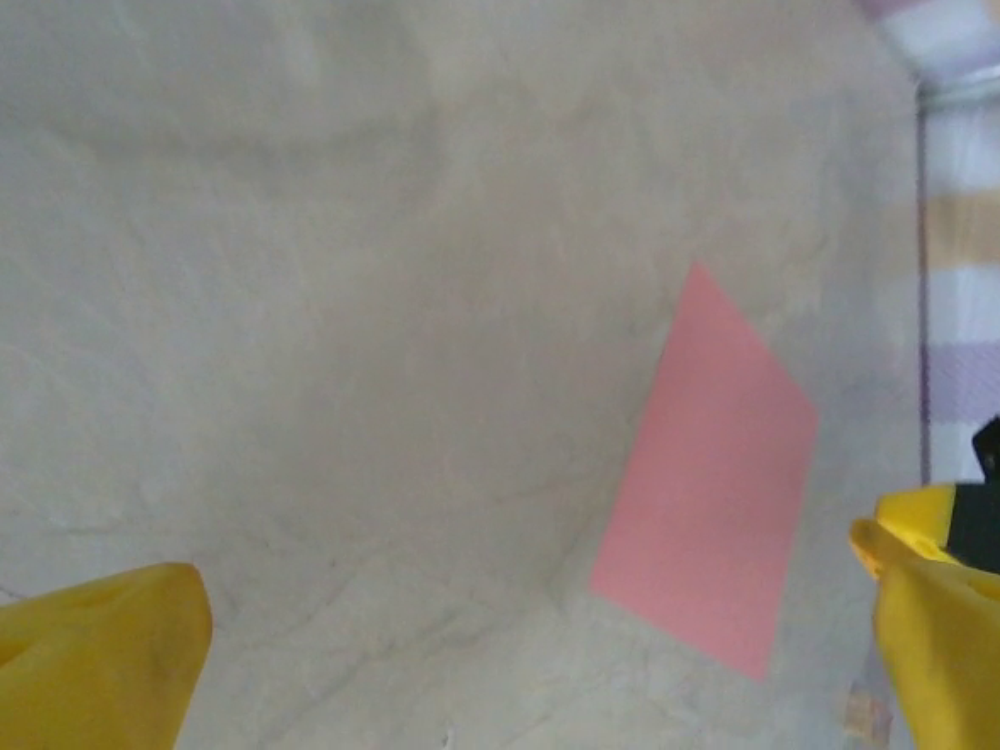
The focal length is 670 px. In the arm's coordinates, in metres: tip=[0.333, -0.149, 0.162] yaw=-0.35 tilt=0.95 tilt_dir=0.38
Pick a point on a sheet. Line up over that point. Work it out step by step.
Sheet: at (705, 479)
Spot straight below the gripper: (179, 511)
Gap right in the image: about 0.286 m
Gap up in the image: about -0.008 m, ignoring height (the point only appears above the landing spot because of the viewpoint)
Image right, in the arm's axes = (cos(yaw), sin(yaw)) = (cos(-0.35), sin(-0.35)) = (0.939, -0.343)
Image up, in the arm's axes = (-sin(yaw), cos(yaw)) = (0.343, 0.939)
Move = gap right * image right + gap up * image up = 0.286 * (0.939, -0.343) + (-0.008) * (0.343, 0.939) = (0.266, -0.106) m
New position = tip + move = (0.333, -0.149) + (0.266, -0.106) = (0.599, -0.255) m
Distance to move = sqrt(0.266^2 + (-0.106)^2) = 0.286 m
Already lined up (within 0.02 m)? 0.286 >= 0.02, so no
